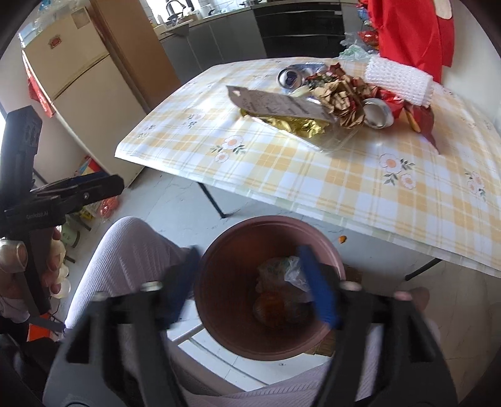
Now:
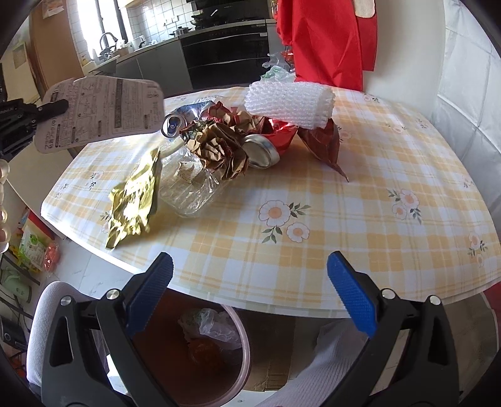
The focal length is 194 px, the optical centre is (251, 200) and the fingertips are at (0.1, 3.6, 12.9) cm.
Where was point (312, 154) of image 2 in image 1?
[411, 126]
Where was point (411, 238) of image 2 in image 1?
[479, 210]
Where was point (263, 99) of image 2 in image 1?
[383, 72]
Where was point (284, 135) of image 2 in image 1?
[393, 105]
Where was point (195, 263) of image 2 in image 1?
[330, 191]
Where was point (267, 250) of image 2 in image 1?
[388, 190]
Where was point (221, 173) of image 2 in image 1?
[341, 121]
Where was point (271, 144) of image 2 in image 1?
[390, 109]
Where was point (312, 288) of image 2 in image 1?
[420, 226]
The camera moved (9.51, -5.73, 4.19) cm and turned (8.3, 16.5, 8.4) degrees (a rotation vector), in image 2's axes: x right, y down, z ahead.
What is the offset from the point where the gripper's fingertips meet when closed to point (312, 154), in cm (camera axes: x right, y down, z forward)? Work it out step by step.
Same point in image 1: (411, 126)
Lens distortion: too large to triangulate
Depth: about 29.9 cm
Right of the camera: about 10.0 cm
Down from the camera: about -7.5 cm
Offset = (right, down, depth) - fingertips = (10.0, -7.5, 29.9) - (0.1, 3.6, 12.9) = (9.9, -11.1, 17.0) cm
Between the fingers? no
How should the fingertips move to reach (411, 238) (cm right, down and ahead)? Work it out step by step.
Same point in image 1: (479, 210)
Lens distortion: too large to triangulate
Depth: about 18.3 cm
Right of the camera: about 20.9 cm
Down from the camera: about 4.9 cm
Offset = (right, down, depth) - fingertips = (20.9, 4.9, 18.3) - (0.1, 3.6, 12.9) = (20.8, 1.3, 5.4) cm
Between the fingers? no
